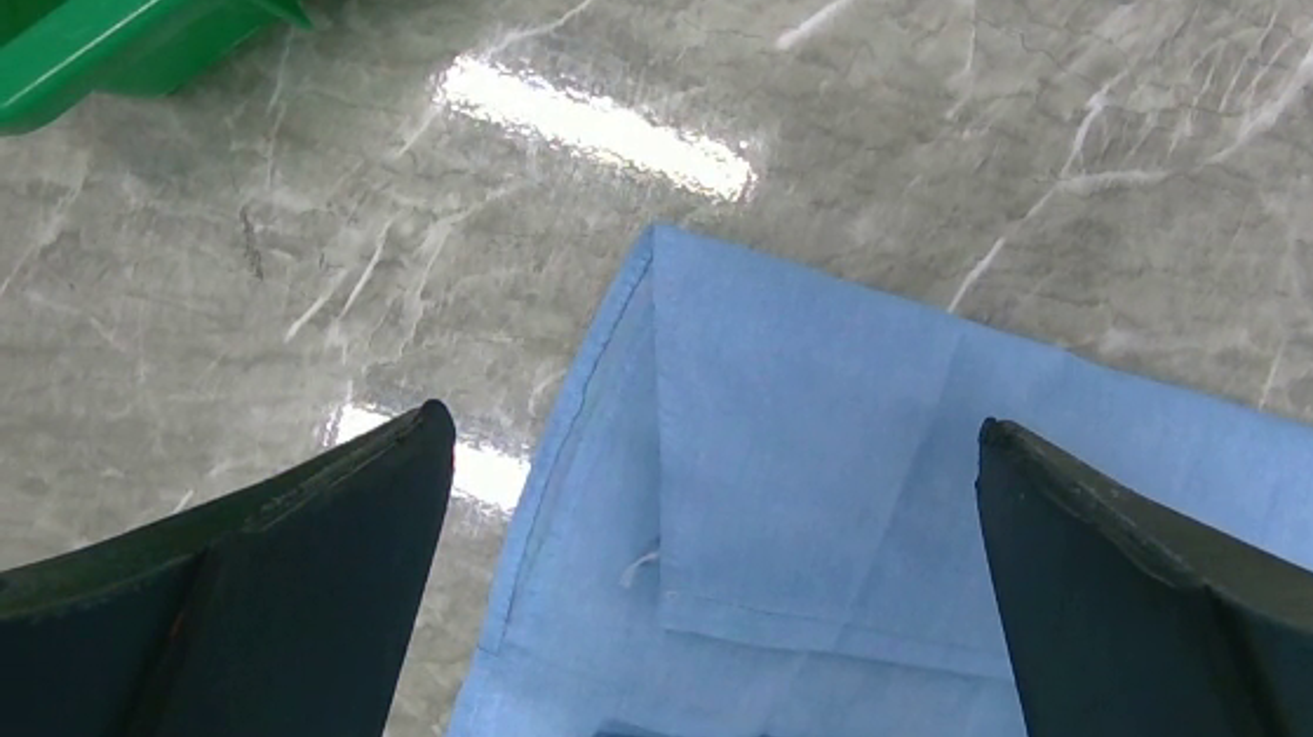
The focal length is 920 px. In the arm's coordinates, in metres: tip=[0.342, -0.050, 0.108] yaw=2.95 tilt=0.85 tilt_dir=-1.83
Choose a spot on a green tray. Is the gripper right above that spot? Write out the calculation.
Green tray: pixel (132, 26)
Spot straight below the gripper: (701, 381)
Gap right in the picture ≈ -0.110 m
Gap up in the picture ≈ 0.072 m
Picture right, in the arm's axes = (cos(yaw), sin(yaw)) = (cos(2.95), sin(2.95)) = (-0.982, 0.190)
Picture up, in the arm's axes = (-sin(yaw), cos(yaw)) = (-0.190, -0.982)
Move = gap right × picture right + gap up × picture up = -0.110 × (-0.982, 0.190) + 0.072 × (-0.190, -0.982) = (0.094, -0.092) m
Target = tip + move = (0.342, -0.050) + (0.094, -0.092) = (0.436, -0.142) m
Distance to move = √(0.094² + (-0.092)²) = 0.132 m
Lined up (within 0.02 m)? 0.132 ≥ 0.02, so no
